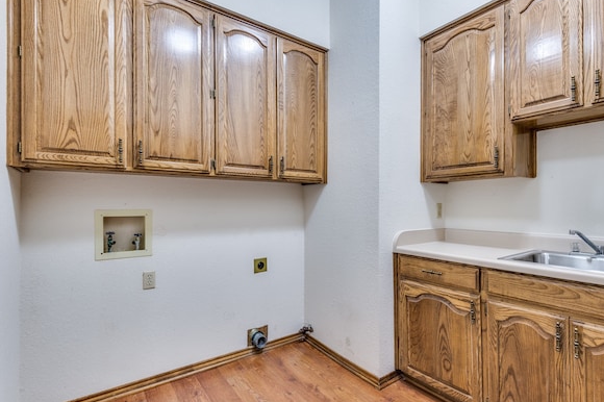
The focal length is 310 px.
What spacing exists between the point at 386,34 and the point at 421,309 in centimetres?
169

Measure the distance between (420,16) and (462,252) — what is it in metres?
1.58

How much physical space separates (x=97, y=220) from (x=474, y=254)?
2.11 meters

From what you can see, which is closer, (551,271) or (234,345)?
(551,271)

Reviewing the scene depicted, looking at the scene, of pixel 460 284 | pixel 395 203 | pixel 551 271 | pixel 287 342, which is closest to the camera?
pixel 551 271

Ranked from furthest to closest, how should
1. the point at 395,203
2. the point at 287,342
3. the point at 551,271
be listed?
1. the point at 287,342
2. the point at 395,203
3. the point at 551,271

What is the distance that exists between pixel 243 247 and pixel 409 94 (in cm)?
156

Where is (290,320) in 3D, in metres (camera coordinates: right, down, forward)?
(-0.09, 0.95, 2.46)

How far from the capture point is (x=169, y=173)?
5.70 feet

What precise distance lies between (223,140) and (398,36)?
50.7 inches

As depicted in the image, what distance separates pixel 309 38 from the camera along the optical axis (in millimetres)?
2233

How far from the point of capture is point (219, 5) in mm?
1869

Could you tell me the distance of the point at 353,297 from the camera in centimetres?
206

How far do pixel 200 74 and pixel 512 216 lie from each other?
2.11m

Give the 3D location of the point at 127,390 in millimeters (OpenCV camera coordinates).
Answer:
(-1013, 1100, 1801)

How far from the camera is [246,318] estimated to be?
2260 millimetres

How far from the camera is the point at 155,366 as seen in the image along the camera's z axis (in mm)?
1904

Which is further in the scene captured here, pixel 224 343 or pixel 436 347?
pixel 224 343

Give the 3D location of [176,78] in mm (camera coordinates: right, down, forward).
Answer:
(-691, -674, 1746)

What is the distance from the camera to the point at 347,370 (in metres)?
2.04

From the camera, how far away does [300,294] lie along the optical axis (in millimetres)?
2526

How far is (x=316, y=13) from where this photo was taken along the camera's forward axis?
228cm

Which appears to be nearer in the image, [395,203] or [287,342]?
[395,203]
